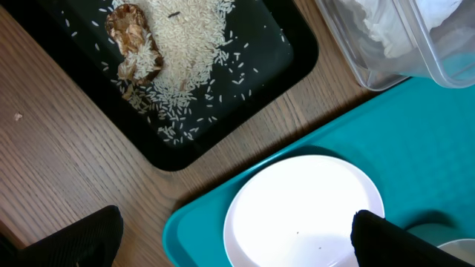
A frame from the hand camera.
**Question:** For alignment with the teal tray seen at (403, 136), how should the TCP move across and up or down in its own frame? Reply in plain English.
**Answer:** In the gripper's frame, pointing the fingers straight at the teal tray seen at (403, 136) calls for a shift of 19.1 centimetres right and 5.2 centimetres down.

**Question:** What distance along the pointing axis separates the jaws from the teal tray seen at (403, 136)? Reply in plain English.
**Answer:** The fingertips would come level with the teal tray after a forward move of 17.7 centimetres.

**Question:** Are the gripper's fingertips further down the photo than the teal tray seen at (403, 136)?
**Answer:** Yes.

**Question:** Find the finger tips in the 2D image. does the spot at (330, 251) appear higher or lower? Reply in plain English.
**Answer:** In the 2D image, the spot at (330, 251) appears lower than the finger tips.

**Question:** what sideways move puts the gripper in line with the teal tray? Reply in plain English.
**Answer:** The left/right gap between the gripper fingers and the teal tray measures 19.1 centimetres right.

